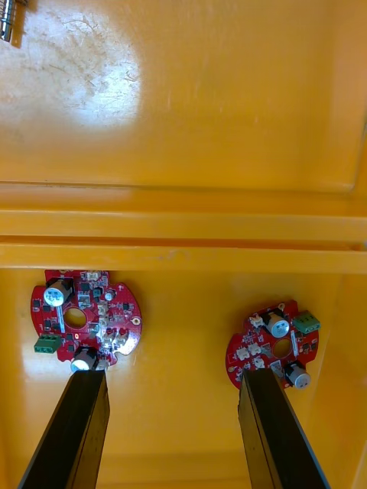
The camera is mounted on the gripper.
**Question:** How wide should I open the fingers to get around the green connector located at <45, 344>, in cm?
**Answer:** 2 cm

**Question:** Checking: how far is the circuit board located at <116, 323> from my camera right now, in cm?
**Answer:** 24 cm

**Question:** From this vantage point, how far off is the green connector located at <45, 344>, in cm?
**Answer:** 24 cm

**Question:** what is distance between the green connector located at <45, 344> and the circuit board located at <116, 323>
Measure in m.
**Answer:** 0.06 m

